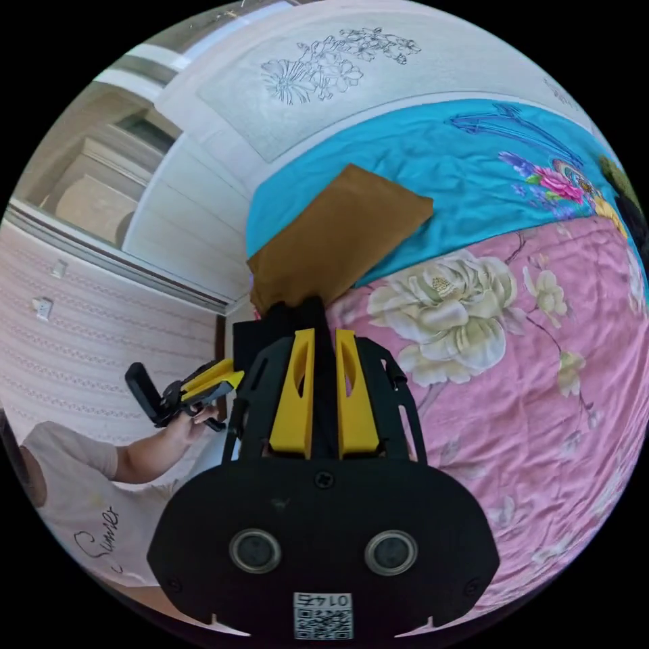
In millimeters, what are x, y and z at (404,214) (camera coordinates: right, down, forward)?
(121, -167, 233)

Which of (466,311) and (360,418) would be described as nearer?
(360,418)

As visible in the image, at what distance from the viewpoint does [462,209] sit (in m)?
0.207

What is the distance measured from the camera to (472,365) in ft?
0.543

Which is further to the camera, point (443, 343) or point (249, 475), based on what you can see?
point (443, 343)

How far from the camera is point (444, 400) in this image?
0.170 metres

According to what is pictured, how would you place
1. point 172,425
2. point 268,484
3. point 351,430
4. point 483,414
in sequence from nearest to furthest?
point 268,484, point 351,430, point 483,414, point 172,425

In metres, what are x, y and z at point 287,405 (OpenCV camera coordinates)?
(-0.014, 0.030, 0.072)

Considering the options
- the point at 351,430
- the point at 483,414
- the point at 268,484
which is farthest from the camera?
the point at 483,414

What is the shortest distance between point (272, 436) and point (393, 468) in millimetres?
42

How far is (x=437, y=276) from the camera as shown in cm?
20.9

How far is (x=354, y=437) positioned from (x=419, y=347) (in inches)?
6.59

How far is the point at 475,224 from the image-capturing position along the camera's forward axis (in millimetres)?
195

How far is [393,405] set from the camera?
69mm

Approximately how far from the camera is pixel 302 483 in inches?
1.68

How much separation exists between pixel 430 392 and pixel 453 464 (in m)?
0.091

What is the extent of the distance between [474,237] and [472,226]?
21 millimetres

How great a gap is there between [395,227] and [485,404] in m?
0.254

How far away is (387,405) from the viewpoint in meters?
0.070

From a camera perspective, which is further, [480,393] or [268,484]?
[480,393]

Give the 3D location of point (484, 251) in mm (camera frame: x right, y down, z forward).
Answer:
(219, -104, 186)

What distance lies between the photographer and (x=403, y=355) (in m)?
0.200

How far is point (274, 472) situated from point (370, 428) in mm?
36
